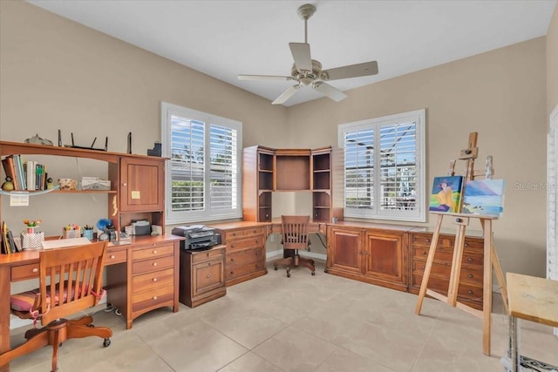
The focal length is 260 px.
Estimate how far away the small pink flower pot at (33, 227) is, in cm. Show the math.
Edge pixels: (23, 222), (41, 222)
Actual span ~ 16.5 cm
Apparent span = 41 - 23 = 18 px
Distance = focal length * actual span / apparent span = 260 * 16.5 / 18 = 238.3 cm
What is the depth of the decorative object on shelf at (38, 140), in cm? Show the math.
Edge pixels: (24, 140), (53, 143)
Actual span ~ 27.3 cm
Apparent span = sqrt((53 - 24)**2 + (143 - 140)**2) = 29 px
Distance = focal length * actual span / apparent span = 260 * 27.3 / 29 = 244.8 cm
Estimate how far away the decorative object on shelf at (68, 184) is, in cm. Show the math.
Edge pixels: (58, 183), (77, 184)
Actual span ~ 19.9 cm
Apparent span = sqrt((77 - 58)**2 + (184 - 183)**2) = 19 px
Distance = focal length * actual span / apparent span = 260 * 19.9 / 19 = 272.3 cm
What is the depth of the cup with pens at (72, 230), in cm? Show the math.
Edge pixels: (62, 231), (81, 231)
Actual span ~ 19.5 cm
Apparent span = 81 - 62 = 19 px
Distance = focal length * actual span / apparent span = 260 * 19.5 / 19 = 266.8 cm
